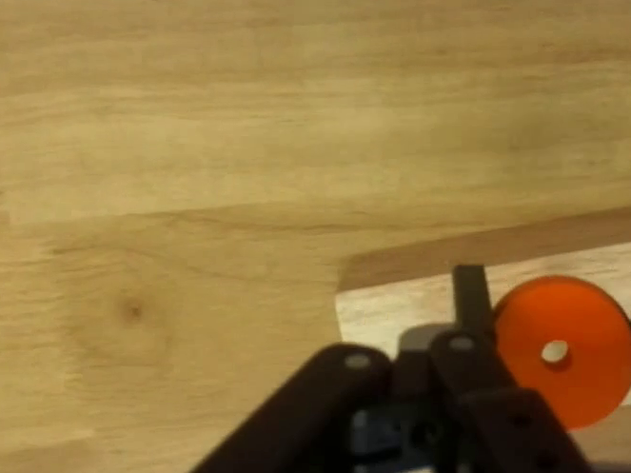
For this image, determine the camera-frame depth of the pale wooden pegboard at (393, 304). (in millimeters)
approx. 230 mm
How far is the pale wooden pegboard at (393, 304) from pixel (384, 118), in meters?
approx. 0.061 m
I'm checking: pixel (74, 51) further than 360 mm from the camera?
no
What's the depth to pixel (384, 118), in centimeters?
approx. 22.0 cm
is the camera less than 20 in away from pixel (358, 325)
yes
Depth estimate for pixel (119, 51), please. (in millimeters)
approx. 229 mm
